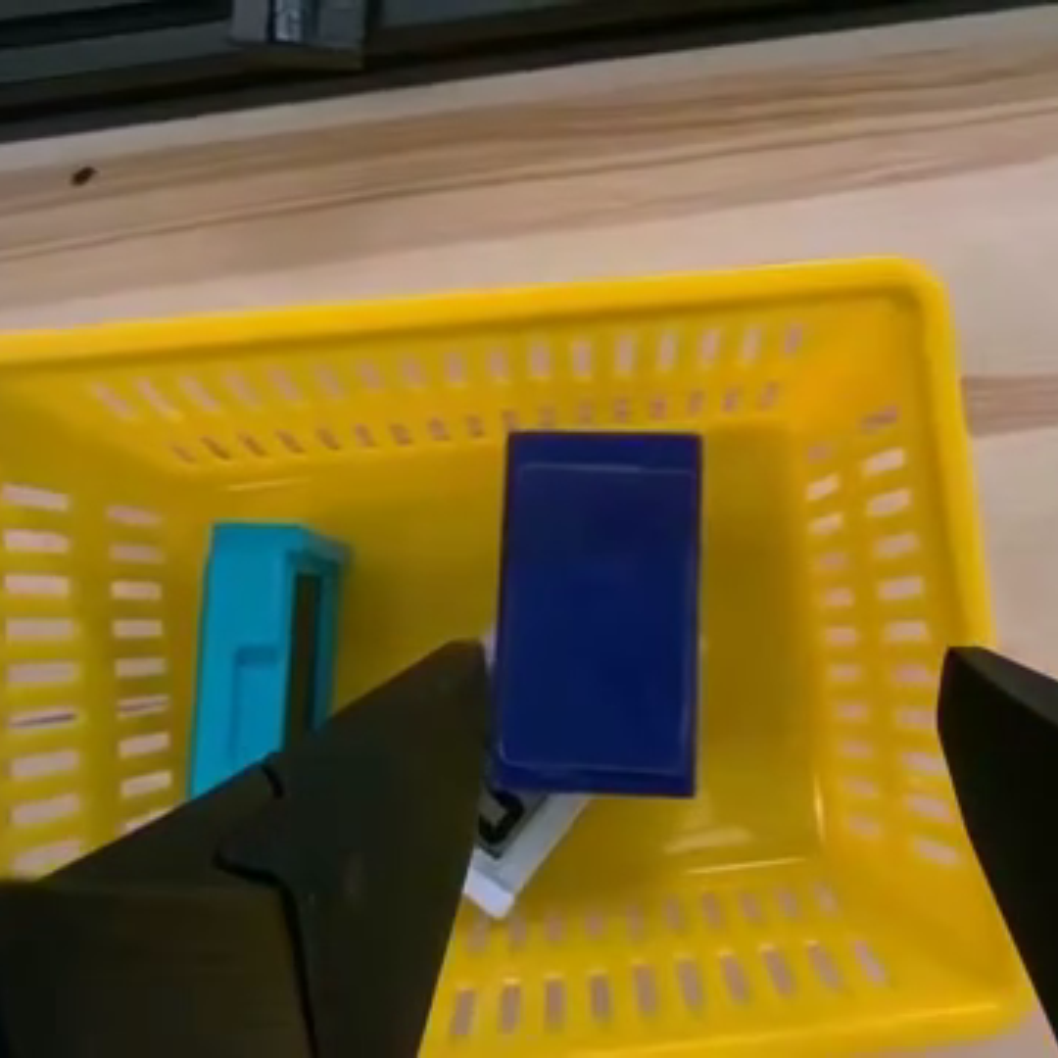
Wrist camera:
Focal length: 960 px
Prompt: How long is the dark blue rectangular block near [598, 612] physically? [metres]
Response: Approx. 0.058 metres

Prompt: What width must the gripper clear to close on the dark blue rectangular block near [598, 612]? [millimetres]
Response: Approx. 32 millimetres

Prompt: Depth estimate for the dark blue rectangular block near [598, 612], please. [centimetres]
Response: Approx. 15.3 centimetres

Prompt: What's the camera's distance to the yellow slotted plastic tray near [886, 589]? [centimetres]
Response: Approx. 16.3 centimetres

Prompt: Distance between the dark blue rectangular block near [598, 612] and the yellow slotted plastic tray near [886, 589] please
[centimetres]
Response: Approx. 5.0 centimetres

